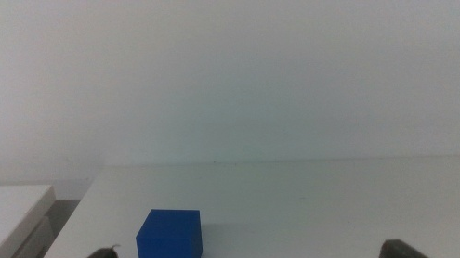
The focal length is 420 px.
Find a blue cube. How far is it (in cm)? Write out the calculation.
Location: (169, 243)
Edges: (137, 245), (202, 245)
Span in pixels = 202 − 137 = 65 px
Actual span ≈ 6.5 cm
Depth = focal length × actual span / span in pixels = 420 × 6.5 / 65 = 42.0 cm
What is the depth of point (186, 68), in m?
0.58
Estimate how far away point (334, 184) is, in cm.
57.4
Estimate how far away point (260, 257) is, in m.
0.44
